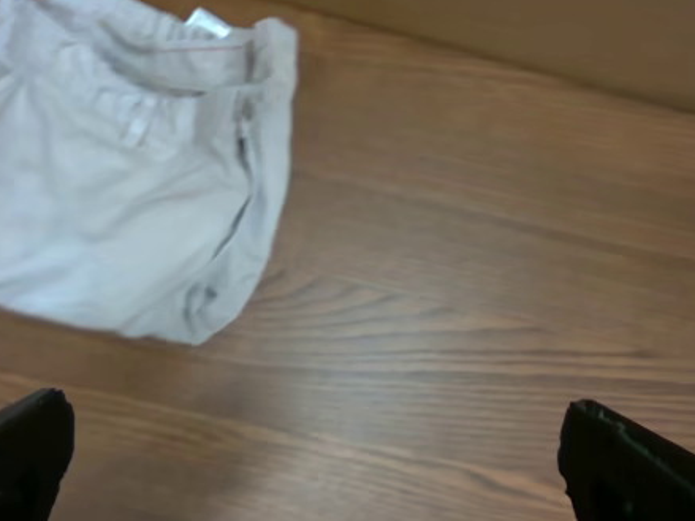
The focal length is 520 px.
### Is the shorts near (73,203) sitting left or right of the fingertips?
Left

### How far must the jaws travel forward to reach the level of the shorts near (73,203)?
10.6 in

